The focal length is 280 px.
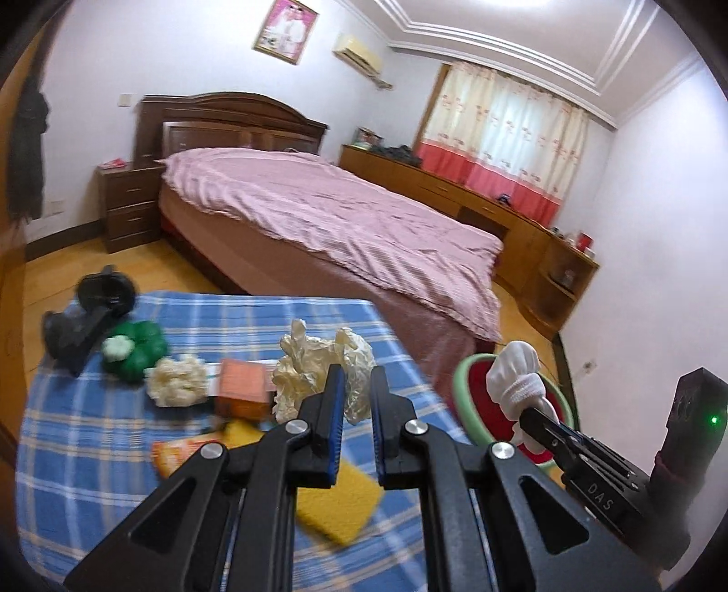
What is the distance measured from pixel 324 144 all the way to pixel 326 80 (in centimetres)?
82.2

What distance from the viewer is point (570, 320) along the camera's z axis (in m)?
1.862

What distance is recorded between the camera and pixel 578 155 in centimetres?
215.7

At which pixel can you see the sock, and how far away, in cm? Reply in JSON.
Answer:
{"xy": [515, 377], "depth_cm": 18.3}

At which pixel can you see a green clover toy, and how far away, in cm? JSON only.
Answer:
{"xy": [136, 350], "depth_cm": 24.3}

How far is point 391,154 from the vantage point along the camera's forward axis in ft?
9.999

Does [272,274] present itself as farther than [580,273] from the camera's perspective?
No

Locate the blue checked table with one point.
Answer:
(91, 436)

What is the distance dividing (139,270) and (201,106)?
1305mm

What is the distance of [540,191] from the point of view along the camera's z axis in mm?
2559

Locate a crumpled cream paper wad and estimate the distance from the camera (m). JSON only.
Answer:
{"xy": [319, 369], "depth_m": 0.139}

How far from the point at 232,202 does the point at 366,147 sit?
2.726m

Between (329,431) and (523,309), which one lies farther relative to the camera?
(523,309)

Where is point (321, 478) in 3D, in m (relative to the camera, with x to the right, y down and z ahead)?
(-0.010, 0.047, 0.063)

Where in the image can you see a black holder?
[87, 318]

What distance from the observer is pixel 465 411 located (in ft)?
1.116

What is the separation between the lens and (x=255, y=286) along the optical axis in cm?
111.1

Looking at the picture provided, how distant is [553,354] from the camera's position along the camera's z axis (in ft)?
6.154

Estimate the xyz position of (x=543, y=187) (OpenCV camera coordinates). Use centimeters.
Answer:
(209.9, -131.0, 253.2)

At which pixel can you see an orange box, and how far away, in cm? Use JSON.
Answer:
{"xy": [241, 386], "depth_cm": 23.0}

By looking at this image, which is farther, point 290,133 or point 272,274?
point 290,133

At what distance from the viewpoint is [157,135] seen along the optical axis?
1310 millimetres

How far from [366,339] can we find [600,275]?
7.240 feet
